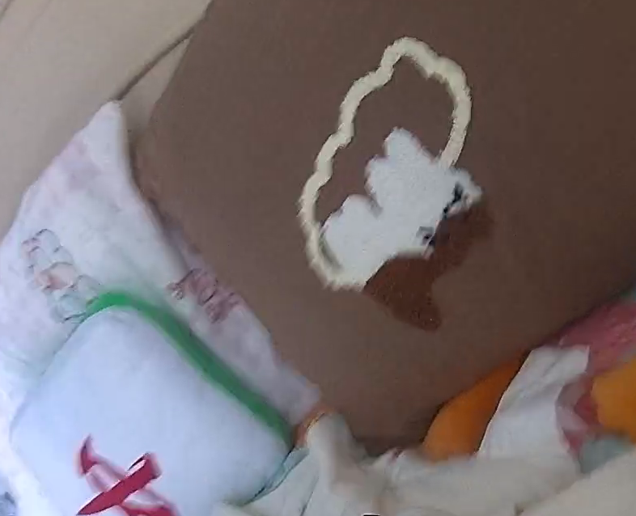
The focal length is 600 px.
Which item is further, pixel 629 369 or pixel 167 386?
pixel 167 386

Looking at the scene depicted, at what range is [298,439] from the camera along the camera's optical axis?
0.53 metres

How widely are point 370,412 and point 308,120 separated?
0.683 ft

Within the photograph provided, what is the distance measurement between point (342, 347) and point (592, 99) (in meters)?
0.23

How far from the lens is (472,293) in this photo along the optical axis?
332mm

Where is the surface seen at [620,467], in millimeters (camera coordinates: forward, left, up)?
(245, -142, -95)

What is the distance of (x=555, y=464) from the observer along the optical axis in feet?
0.93

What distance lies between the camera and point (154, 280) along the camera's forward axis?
531 mm

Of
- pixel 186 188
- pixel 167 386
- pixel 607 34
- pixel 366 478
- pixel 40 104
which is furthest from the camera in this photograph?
pixel 40 104

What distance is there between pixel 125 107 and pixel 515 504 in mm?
452

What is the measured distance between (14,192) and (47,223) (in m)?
0.13

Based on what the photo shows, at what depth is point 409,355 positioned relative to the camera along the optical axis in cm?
37.2

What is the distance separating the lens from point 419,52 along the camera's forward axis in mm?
292

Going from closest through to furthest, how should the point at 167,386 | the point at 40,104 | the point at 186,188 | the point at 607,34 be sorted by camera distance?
the point at 607,34 < the point at 186,188 < the point at 167,386 < the point at 40,104

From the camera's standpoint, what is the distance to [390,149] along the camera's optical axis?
1.044 ft

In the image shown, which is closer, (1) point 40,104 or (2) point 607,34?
(2) point 607,34

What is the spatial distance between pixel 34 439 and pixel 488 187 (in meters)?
0.56

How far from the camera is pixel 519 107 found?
279 millimetres

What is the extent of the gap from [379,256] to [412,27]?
0.13m

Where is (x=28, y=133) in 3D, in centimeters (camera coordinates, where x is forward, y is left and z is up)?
(59.6, 31.4, 14.8)

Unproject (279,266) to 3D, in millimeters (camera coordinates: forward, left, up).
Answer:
(401, 25, -5)

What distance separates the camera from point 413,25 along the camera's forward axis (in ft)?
0.95

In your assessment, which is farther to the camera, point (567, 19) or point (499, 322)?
point (499, 322)
